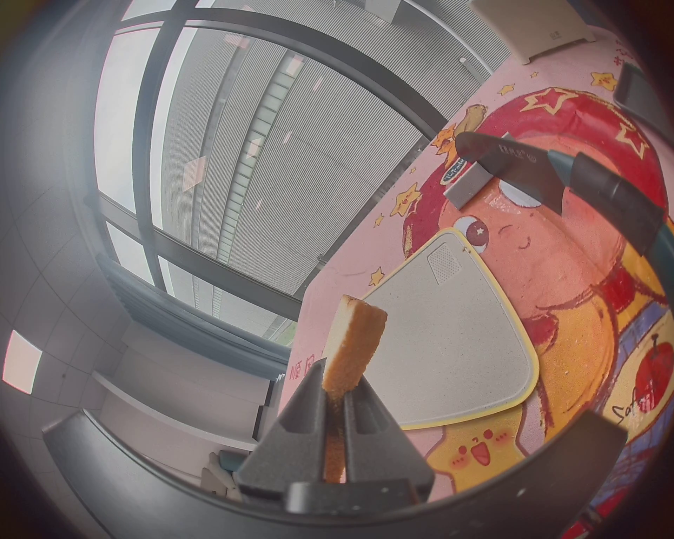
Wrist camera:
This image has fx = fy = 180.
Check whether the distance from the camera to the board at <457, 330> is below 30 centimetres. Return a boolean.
True

